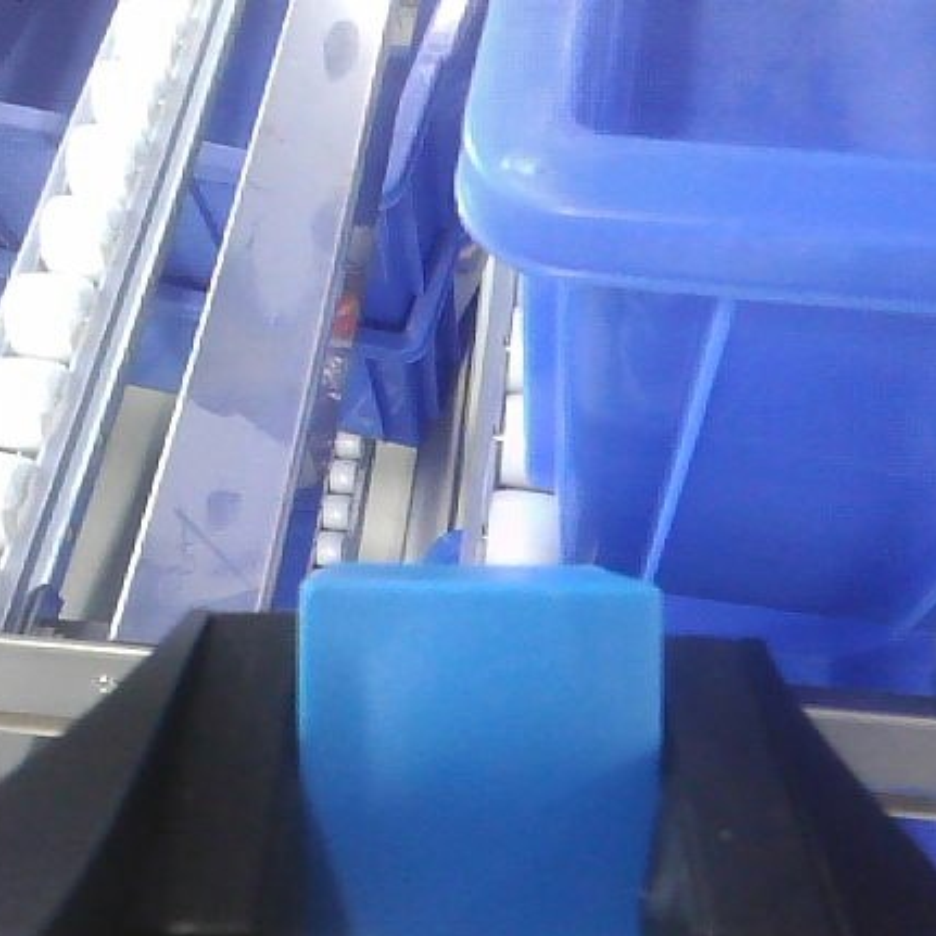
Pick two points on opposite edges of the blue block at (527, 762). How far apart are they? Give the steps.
Actual size ≈ 3.3 cm
Edge pixels: (302, 758), (658, 765)
Size in the image = √((658 − 302)² + (765 − 758)²) = 356 px
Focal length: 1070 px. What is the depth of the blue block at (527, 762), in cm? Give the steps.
Depth = focal length × actual size ÷ size in the image = 1070 × 3.3 ÷ 356 = 9.9 cm
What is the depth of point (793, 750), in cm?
9.5
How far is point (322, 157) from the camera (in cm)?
37.0
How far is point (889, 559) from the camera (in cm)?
27.4
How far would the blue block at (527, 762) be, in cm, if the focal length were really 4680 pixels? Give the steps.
Depth = focal length × actual size ÷ size in the image = 4680 × 3.3 ÷ 356 = 43.4 cm
